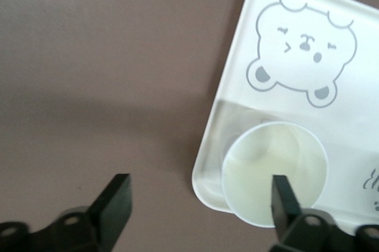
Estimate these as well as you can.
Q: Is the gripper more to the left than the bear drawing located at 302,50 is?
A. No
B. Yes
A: B.
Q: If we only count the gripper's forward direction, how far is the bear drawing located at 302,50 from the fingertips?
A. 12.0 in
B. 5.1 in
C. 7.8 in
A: B.
